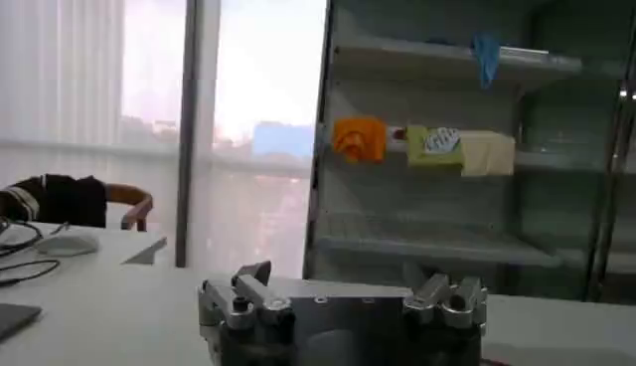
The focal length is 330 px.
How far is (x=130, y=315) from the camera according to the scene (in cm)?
45.0

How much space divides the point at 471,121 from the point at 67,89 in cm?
212.6

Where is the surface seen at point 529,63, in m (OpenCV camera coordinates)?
(0.760, -0.448, 1.175)

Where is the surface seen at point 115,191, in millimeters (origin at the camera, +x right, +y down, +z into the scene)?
(-1030, 21, 1650)

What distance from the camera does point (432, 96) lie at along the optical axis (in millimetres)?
1531

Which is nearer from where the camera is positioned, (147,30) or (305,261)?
(305,261)

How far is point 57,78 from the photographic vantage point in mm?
1776

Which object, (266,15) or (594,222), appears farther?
(266,15)

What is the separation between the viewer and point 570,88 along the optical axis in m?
1.234

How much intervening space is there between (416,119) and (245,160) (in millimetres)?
892

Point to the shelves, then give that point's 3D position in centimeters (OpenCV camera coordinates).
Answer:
(427, 240), at (41.6, 20.2, 125.2)

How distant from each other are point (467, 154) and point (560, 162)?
36.7cm

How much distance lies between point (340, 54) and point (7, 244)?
3.685ft

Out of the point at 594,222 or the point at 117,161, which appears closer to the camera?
the point at 594,222

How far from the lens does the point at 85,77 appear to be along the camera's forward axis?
1.769m

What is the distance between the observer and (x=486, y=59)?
1.136m

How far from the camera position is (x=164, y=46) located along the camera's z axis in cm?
173.1

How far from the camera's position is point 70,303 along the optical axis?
1.534 feet
